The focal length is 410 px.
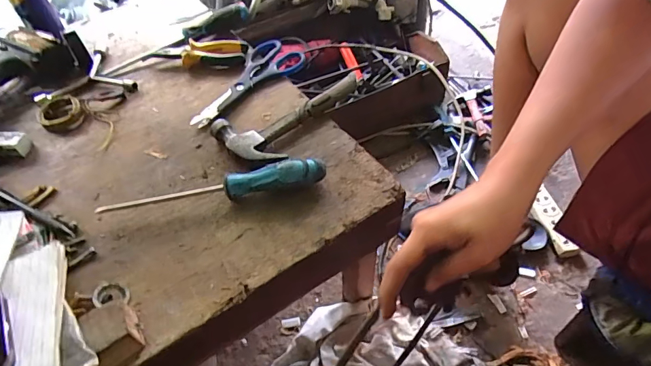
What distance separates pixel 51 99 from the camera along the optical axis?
0.573 metres

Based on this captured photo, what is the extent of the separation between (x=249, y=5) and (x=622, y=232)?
84.1 cm

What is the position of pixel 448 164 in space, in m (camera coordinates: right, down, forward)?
(0.268, -0.039, 0.897)

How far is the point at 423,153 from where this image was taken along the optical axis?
92.1cm

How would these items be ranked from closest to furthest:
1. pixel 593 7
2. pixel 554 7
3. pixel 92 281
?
pixel 593 7 → pixel 92 281 → pixel 554 7

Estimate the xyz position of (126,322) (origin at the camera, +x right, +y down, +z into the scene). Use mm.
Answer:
(-169, 117, 347)

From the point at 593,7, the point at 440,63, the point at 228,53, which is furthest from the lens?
the point at 440,63

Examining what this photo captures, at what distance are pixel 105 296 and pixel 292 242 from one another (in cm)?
18.3

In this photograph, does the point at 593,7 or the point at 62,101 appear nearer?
the point at 593,7

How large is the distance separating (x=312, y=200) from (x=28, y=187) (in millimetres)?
339

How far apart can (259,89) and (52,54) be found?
30.5cm

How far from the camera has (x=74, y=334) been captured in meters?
0.330

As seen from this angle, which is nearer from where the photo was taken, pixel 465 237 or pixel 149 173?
pixel 465 237

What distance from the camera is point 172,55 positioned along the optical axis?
63.0cm

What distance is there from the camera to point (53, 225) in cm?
43.5

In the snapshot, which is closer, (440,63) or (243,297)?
(243,297)

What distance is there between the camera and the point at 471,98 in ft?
3.257

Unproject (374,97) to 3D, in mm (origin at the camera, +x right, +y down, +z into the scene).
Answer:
(107, -188, 905)

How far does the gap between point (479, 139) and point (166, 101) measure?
674 mm

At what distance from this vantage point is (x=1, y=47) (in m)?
0.598

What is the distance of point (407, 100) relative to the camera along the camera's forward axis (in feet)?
3.152

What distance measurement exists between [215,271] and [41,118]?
345 millimetres

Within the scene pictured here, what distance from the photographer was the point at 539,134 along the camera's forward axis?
1.109ft
